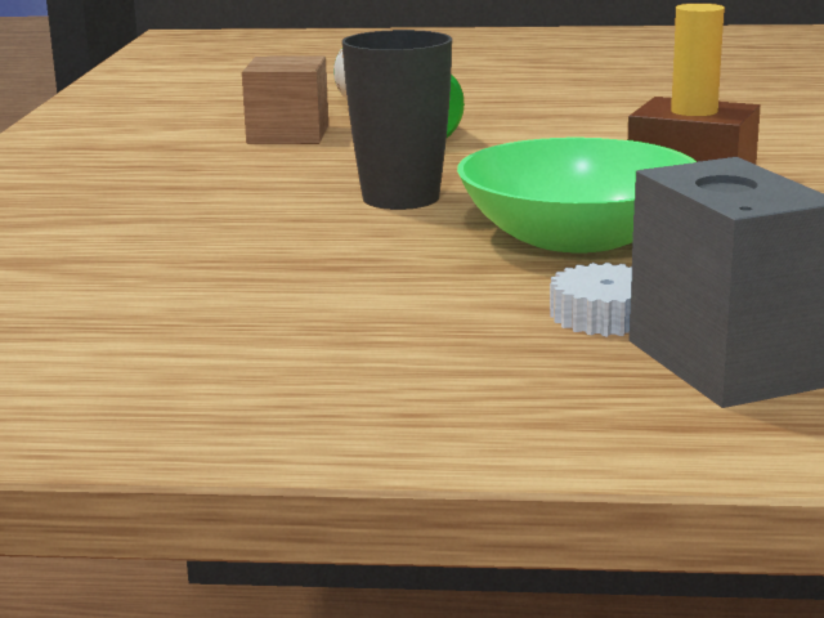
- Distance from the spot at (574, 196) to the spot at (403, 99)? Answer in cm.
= 10.8
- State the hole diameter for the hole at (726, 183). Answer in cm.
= 2.4
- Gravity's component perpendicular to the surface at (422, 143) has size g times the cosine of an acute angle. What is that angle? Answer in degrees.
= 84
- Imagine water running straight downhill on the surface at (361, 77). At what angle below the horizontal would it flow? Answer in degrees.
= 86
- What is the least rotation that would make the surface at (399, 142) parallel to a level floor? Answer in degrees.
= 84
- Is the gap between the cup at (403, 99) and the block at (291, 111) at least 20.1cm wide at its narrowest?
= no
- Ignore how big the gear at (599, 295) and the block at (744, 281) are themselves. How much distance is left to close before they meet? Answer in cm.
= 0.6
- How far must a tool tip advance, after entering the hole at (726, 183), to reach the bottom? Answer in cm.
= 0.3
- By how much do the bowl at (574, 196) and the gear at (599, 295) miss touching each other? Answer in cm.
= 3.3
